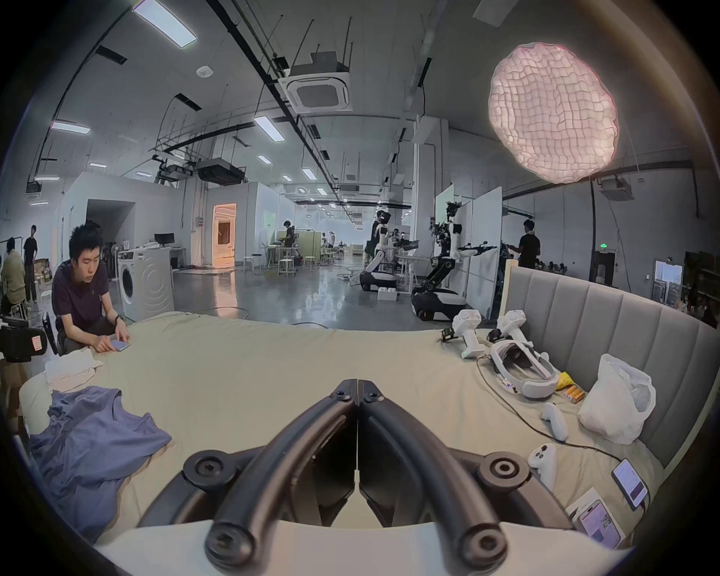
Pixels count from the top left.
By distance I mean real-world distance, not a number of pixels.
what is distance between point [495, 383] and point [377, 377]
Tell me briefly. Close to 39 cm.
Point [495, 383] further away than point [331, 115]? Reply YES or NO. NO
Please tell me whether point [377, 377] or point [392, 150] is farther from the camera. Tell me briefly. Point [392, 150], I'd say.
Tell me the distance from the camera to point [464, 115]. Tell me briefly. About 415 cm.
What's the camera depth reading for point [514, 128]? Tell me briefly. About 80 cm from the camera.
